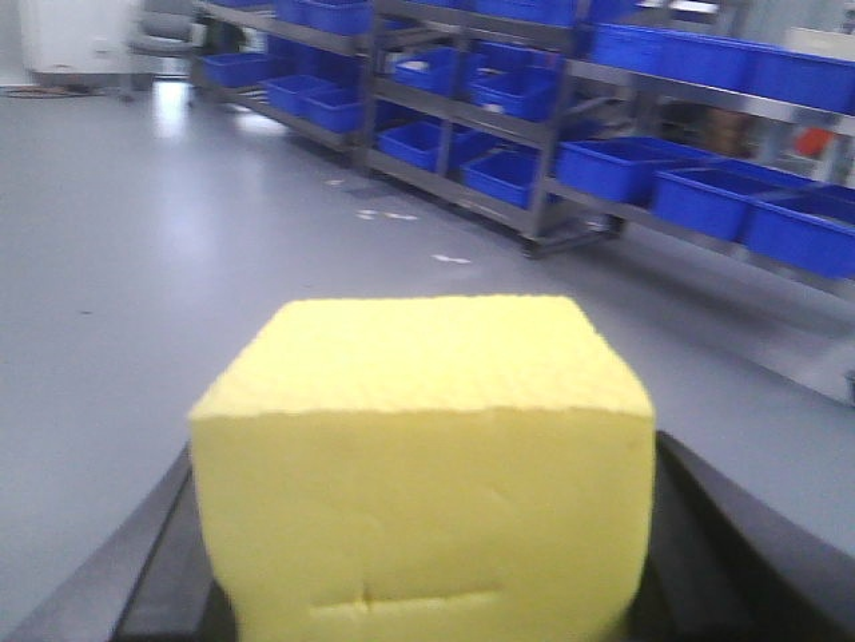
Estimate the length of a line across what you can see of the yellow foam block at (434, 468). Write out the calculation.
Physical size ≈ 5.7 cm
Opposite edges: (194, 468), (653, 468)
Size in pixels = 653 - 194 = 459 px
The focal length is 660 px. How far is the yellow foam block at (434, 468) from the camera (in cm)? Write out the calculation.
Depth = focal length * physical size / size in pixels = 660 * 5.7 / 459 = 8.2 cm
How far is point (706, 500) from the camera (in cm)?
9.3
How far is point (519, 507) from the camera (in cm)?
8.2
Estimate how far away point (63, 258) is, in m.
2.401
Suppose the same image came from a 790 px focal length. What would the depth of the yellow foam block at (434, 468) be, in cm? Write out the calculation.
Depth = focal length * physical size / size in pixels = 790 * 5.7 / 459 = 9.8 cm
